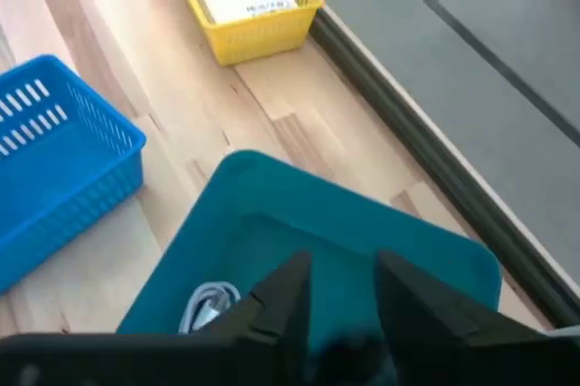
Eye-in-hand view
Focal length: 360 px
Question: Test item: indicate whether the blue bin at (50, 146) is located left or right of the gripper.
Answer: Relative to my fingers, the blue bin at (50, 146) is on my left.

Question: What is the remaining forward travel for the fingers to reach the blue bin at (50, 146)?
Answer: The forward distance from the fingertips along the approach axis to the blue bin at (50, 146) is 0.187 meters.

